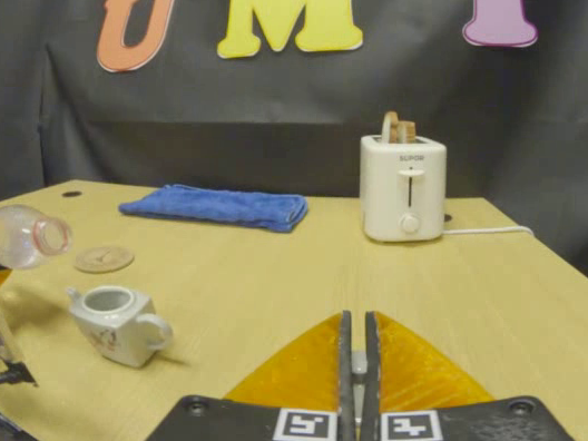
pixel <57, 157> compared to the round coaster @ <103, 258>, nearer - The round coaster @ <103, 258>
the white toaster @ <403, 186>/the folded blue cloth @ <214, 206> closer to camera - The white toaster
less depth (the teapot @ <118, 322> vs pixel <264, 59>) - The teapot @ <118, 322>
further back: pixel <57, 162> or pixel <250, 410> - Pixel <57, 162>
